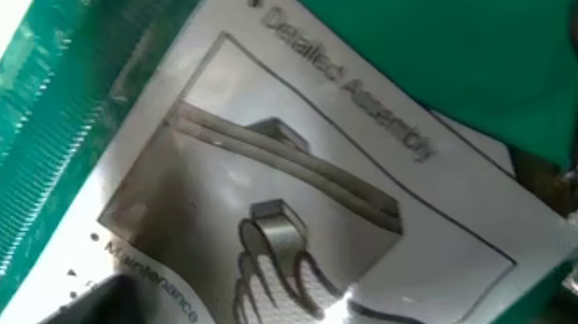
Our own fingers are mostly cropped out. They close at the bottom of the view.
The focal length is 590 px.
For alignment with the packet seen at (240, 44), how much vertical motion in the tool frame does the gripper need, in centimeters? Leave out the unit. Use signs: + is up. +4.5
Lateral shift needed to align the end effector with the packet seen at (240, 44), in centimeters? Leave out the unit. Count right as positive. -1.0
